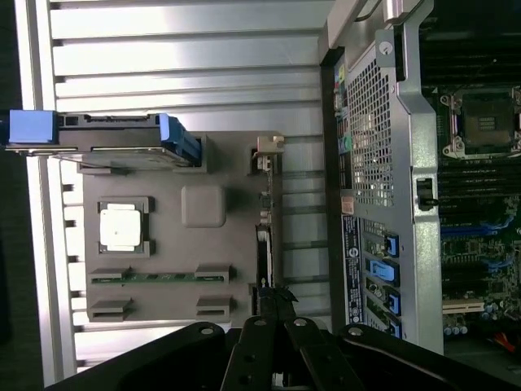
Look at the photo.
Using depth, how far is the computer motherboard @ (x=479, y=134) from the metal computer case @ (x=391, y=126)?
7.7 in.
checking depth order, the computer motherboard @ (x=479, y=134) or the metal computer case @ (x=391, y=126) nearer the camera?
The metal computer case.
